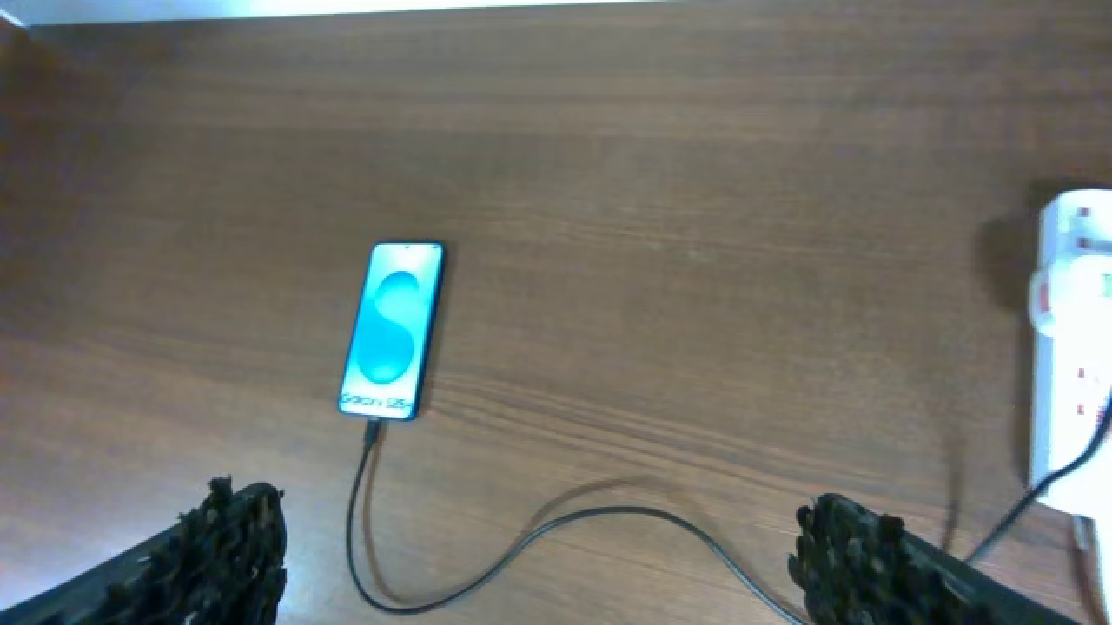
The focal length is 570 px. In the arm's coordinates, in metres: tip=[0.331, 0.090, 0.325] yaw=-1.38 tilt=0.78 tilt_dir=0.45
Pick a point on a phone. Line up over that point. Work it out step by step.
Phone: pixel (391, 335)
Where the gripper would land: (666, 502)
Offset right in the picture ≈ -0.227 m
Offset up in the picture ≈ 0.137 m
Picture right, in the arm's axes = (cos(yaw), sin(yaw)) = (cos(-1.38), sin(-1.38)) = (0.190, -0.982)
Picture up, in the arm's axes = (-sin(yaw), cos(yaw)) = (0.982, 0.190)
Move = offset right · picture right + offset up · picture up = -0.227 · (0.190, -0.982) + 0.137 · (0.982, 0.190) = (0.091, 0.249) m
Goal = tip + move = (0.331, 0.090) + (0.091, 0.249) = (0.422, 0.339) m
Distance to move = √(0.091² + 0.249²) = 0.265 m
Already lined up (within 0.02 m)? 0.265 ≥ 0.02, so no
